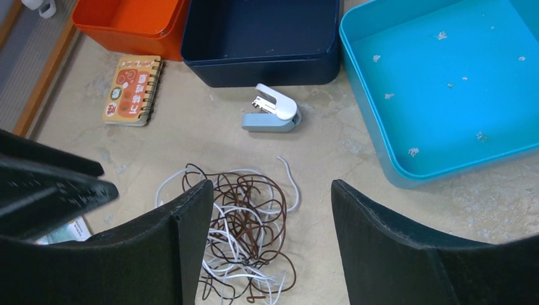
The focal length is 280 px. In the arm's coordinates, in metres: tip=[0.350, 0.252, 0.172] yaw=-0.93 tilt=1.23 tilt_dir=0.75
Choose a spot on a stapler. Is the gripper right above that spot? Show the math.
Stapler: pixel (279, 120)
Spot straight below the gripper: (315, 215)
Error right in the picture ≈ -0.030 m
Error up in the picture ≈ 0.101 m
Picture right, in the arm's axes = (cos(yaw), sin(yaw)) = (cos(-0.93), sin(-0.93)) = (0.598, -0.802)
Picture up, in the arm's axes = (-sin(yaw), cos(yaw)) = (0.802, 0.598)
Move = error right × picture right + error up × picture up = -0.030 × (0.598, -0.802) + 0.101 × (0.802, 0.598) = (0.063, 0.084) m
New position = tip + move = (0.350, 0.252) + (0.063, 0.084) = (0.413, 0.336) m
Distance to move = √(0.063² + 0.084²) = 0.105 m
Lined up (within 0.02 m)? 0.105 ≥ 0.02, so no
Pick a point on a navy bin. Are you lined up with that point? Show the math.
Navy bin: pixel (264, 41)
Spot straight below the gripper: (315, 215)
Error right in the picture ≈ -0.055 m
Error up in the picture ≈ 0.228 m
Picture right, in the arm's axes = (cos(yaw), sin(yaw)) = (cos(-0.93), sin(-0.93)) = (0.598, -0.802)
Picture up, in the arm's axes = (-sin(yaw), cos(yaw)) = (0.802, 0.598)
Move = error right × picture right + error up × picture up = -0.055 × (0.598, -0.802) + 0.228 × (0.802, 0.598) = (0.150, 0.180) m
New position = tip + move = (0.350, 0.252) + (0.150, 0.180) = (0.500, 0.432) m
Distance to move = √(0.150² + 0.180²) = 0.234 m
Lined up (within 0.02 m)? 0.234 ≥ 0.02, so no
